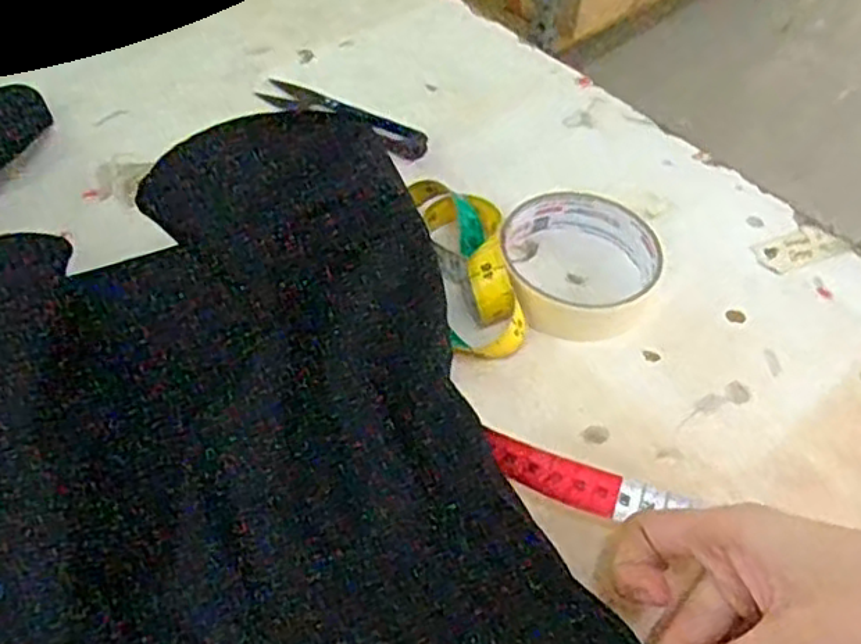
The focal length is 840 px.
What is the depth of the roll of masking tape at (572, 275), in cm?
43.0
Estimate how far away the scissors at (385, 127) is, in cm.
51.2
